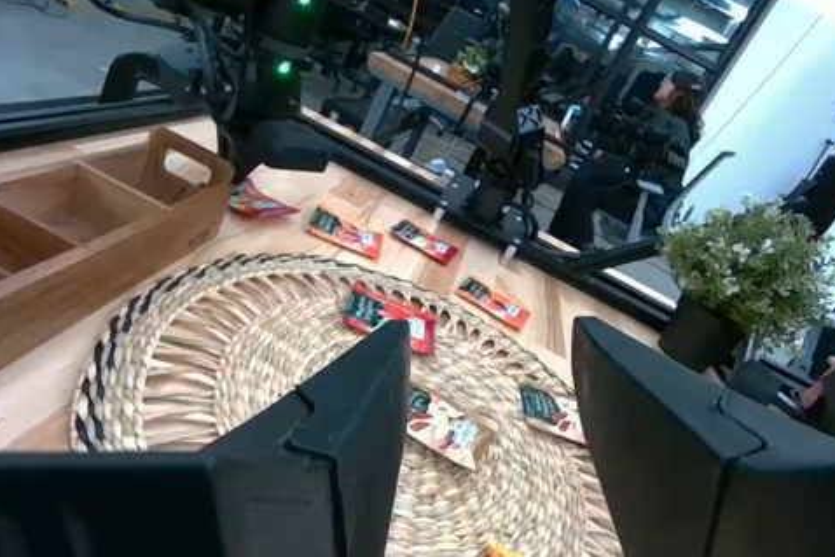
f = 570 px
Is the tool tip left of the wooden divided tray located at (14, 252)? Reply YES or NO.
NO
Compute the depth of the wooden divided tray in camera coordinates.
About 319 mm from the camera.
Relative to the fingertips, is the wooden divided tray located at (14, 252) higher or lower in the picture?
In the picture, the wooden divided tray located at (14, 252) appears higher than the fingertips.
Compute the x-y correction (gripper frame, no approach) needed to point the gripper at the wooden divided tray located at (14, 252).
Move 255 mm left and 55 mm down.
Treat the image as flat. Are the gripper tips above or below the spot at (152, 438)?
In the image, the gripper tips are above the spot at (152, 438).
